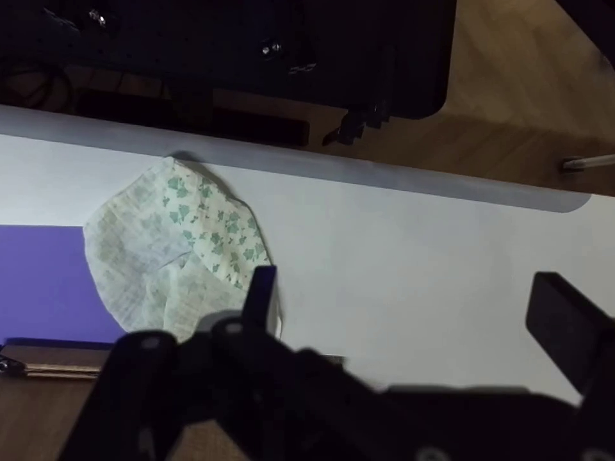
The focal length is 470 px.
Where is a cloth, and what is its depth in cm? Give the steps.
Position in the image: (174, 244)
Endpoints: (106, 306), (242, 203)
Size in the image = sqrt((242 - 106)^2 + (306 - 203)^2) = 171 px
Real size: about 20.0 cm
Depth = focal length * real size / size in the image = 470 * 20.0 / 171 = 55.0 cm
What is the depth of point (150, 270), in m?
0.568
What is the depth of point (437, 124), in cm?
137.9
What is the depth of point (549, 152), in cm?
145.7
